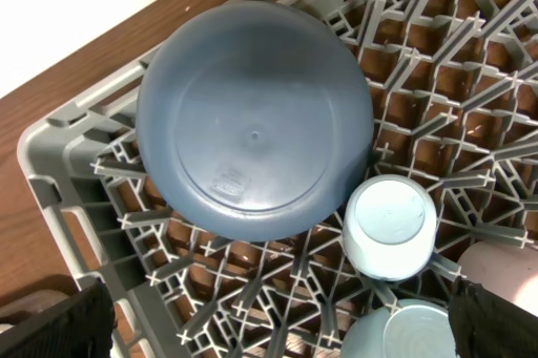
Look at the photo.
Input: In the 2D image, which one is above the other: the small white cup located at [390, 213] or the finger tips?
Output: The small white cup located at [390, 213] appears above the finger tips in the 2D image.
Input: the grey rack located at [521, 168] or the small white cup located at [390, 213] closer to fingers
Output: Of the grey rack located at [521, 168] and the small white cup located at [390, 213], the manipulator's fingertips sit nearer to the small white cup.
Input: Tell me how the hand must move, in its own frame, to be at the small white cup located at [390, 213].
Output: Measured from the fingertips in gripper coordinates, the small white cup located at [390, 213] lies 7.5 cm right, 3.7 cm down and 12.5 cm forward.
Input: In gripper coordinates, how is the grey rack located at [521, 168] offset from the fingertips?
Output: In gripper coordinates, the offset from the fingertips to the grey rack located at [521, 168] is 23.4 cm right, 4.6 cm down and 23.1 cm forward.
